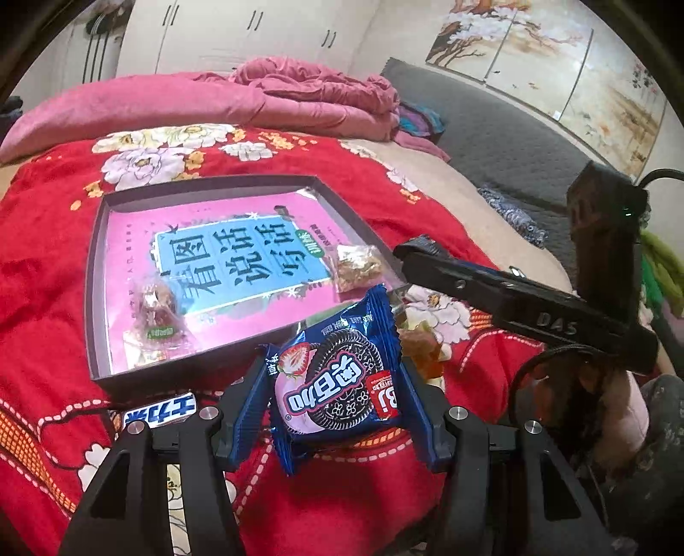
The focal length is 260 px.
Operator: From the camera's point of view, is the reddish wrapped candy seen at (156, 314) or pixel (315, 173) farther away?
Robot: pixel (315, 173)
Operator: How far back from the lens is the blue cookie packet seen at (336, 385)?
Robot: approx. 99mm
Operator: Is the golden wrapped snack seen at (358, 267) more than 100mm from where the picture was taken?
Robot: yes
Operator: Find the distance between the blue cookie packet seen at (336, 385) and the golden wrapped snack seen at (358, 267).
Robot: approx. 176mm
Operator: What's the difference between how far pixel (364, 91) is and how far pixel (329, 370) is from the camera?
Robot: approx. 690mm
Operator: So how far away from us is the blue-and-white bar wrapper seen at (157, 411) in this picture?
Robot: approx. 124mm
Operator: Which is more close to camera, pixel (281, 71) or pixel (533, 229)?
Robot: pixel (281, 71)
